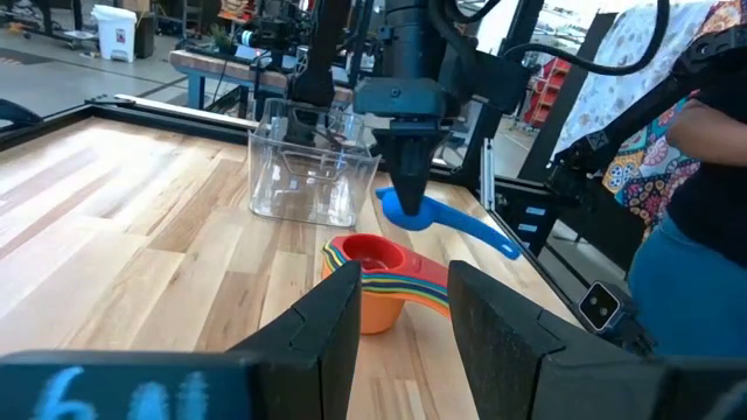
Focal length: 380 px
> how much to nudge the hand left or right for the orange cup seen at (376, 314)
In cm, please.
Left: 1.0 centimetres.
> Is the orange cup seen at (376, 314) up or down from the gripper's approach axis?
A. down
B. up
A
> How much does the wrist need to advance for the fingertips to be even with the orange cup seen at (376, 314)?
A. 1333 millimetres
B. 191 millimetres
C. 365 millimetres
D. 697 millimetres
B
